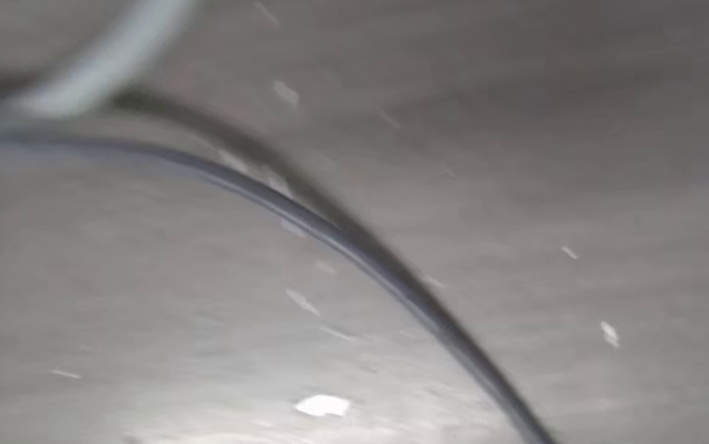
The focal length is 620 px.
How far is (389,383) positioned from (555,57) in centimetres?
9.2

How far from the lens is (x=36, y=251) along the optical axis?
18.5cm

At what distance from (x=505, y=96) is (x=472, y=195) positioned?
0.024 metres

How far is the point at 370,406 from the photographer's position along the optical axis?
17.9 centimetres

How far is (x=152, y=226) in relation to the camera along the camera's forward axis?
178mm

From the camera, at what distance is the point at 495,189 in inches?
6.40

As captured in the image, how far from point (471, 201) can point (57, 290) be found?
0.125 m

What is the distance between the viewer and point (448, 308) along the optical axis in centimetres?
17.0

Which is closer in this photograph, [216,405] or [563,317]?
[563,317]

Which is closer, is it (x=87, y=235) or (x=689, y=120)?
(x=689, y=120)

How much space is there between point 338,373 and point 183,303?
5.0 centimetres

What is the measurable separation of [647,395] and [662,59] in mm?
83

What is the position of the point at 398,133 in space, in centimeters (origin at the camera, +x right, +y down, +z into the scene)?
(1.1, -2.0, 16.4)

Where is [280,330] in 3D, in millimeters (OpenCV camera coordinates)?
(-22, 31, 179)

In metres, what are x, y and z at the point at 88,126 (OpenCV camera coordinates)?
(-0.073, -0.023, 0.176)

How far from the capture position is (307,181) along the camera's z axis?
17.0 centimetres

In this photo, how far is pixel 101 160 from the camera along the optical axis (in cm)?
17.6

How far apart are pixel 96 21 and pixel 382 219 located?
0.288ft

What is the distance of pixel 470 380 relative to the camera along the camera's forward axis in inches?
6.81

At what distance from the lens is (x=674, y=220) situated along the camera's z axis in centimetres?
15.7
